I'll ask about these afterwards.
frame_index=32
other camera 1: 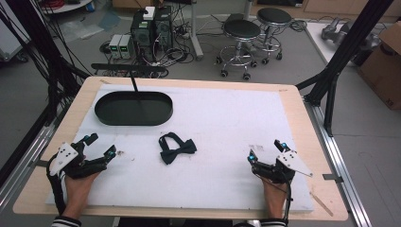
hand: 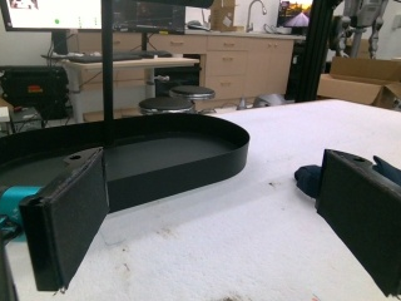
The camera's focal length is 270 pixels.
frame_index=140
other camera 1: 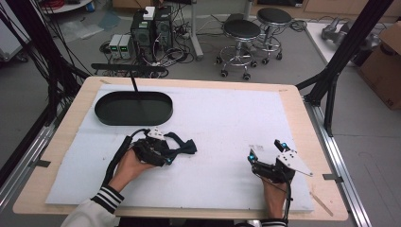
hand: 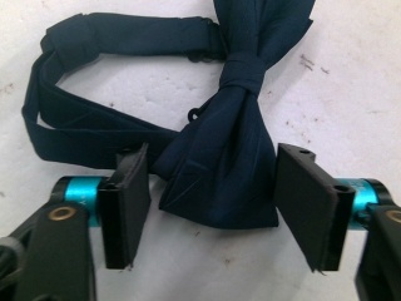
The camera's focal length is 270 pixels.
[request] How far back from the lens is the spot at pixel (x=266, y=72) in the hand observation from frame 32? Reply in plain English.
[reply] That's 3.47m.
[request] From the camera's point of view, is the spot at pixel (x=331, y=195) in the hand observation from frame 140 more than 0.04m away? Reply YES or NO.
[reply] YES
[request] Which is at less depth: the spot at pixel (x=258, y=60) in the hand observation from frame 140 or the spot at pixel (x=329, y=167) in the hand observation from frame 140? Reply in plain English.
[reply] the spot at pixel (x=258, y=60) in the hand observation from frame 140
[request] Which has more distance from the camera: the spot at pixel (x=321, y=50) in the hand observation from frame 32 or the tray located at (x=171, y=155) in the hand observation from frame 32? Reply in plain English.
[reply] The spot at pixel (x=321, y=50) in the hand observation from frame 32 is more distant.
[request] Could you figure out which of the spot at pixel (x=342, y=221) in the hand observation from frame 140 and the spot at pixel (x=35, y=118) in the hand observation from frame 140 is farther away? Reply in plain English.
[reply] The spot at pixel (x=35, y=118) in the hand observation from frame 140.
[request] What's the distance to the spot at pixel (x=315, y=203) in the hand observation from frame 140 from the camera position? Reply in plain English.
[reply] Depth: 0.07m.
